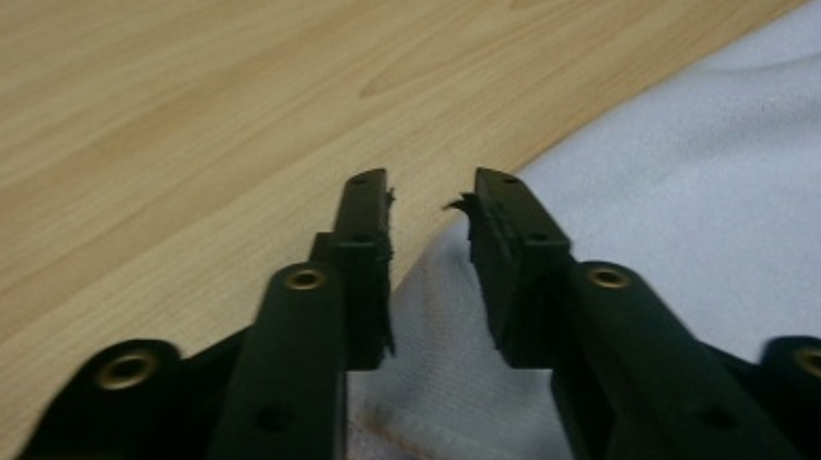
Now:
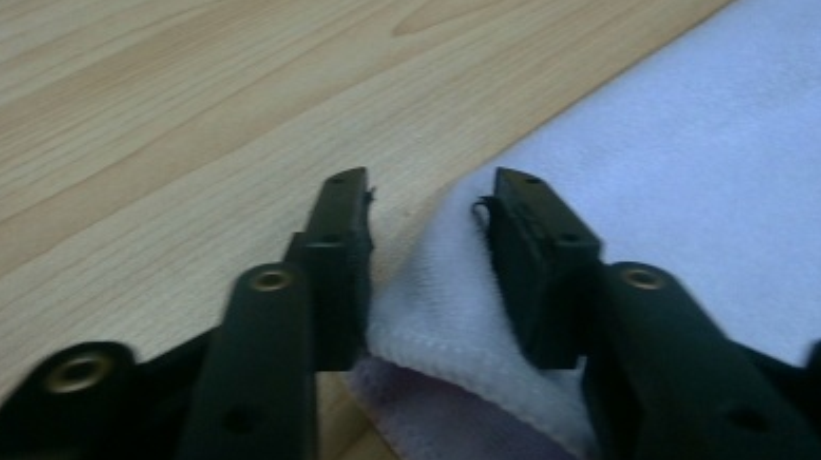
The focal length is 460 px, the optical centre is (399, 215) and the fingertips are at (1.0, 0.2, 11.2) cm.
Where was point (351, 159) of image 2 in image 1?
[323, 210]
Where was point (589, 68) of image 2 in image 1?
[537, 116]
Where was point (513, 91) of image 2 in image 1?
[467, 141]
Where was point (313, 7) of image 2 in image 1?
[290, 76]
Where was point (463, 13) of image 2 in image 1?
[422, 73]
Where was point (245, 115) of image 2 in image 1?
[232, 174]
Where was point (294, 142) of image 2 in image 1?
[274, 196]
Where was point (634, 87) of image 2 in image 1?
[591, 139]
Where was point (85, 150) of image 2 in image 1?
[94, 214]
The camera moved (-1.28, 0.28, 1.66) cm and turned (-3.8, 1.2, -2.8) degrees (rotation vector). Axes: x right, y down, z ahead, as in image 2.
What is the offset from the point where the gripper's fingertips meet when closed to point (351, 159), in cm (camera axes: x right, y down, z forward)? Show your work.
Same point in image 1: (323, 210)
Lens distortion: small
With the camera's turn undone = (323, 210) rotated by (3.8, -1.2, 2.8) degrees = (314, 175)
Shift in x = 314 - 351 = -37 px
Pixels from centre = 314 - 399 = -85 px
Depth = (focal length × move right - pixels from centre × move ahead) / shift = (460 × (-1.28) - (-85) × 1.66) / (-37) = (-588.8 - (-141.1)) / (-37) = -447.7 / (-37) = 12.1 cm
Right of the camera = (x - centre x) × depth / focal length = (351 - 399) × 12.1 / 460 = -1.3 cm
Down from the camera = (y - centre y) × depth / focal length = (159 - 215) × 12.1 / 460 = -1.5 cm
From the fingertips = (right, down, depth) - fingertips = (-1.3, -1.5, 12.1) - (1.0, 0.2, 11.2) = (-2.3, -1.7, 0.9) cm
Between the fingers? maybe
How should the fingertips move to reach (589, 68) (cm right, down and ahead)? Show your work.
Same point in image 1: (537, 116)
Lens distortion: small
With the camera's turn undone = (537, 116) rotated by (3.8, -1.2, 2.8) degrees = (534, 91)
Shift in x = 534 - 589 = -55 px
Pixels from centre = 534 - 399 = 135 px
Depth = (focal length × move right - pixels from centre × move ahead) / shift = (460 × (-1.28) - 135 × 1.66) / (-55) = (-588.8 - 224.1) / (-55) = -812.9 / (-55) = 14.8 cm
Right of the camera = (x - centre x) × depth / focal length = (589 - 399) × 14.8 / 460 = 6.1 cm
Down from the camera = (y - centre y) × depth / focal length = (68 - 215) × 14.8 / 460 = -4.7 cm
From the fingertips = (right, down, depth) - fingertips = (6.1, -4.7, 14.8) - (1.0, 0.2, 11.2) = (5.1, -4.9, 3.6) cm
Between the fingers? no
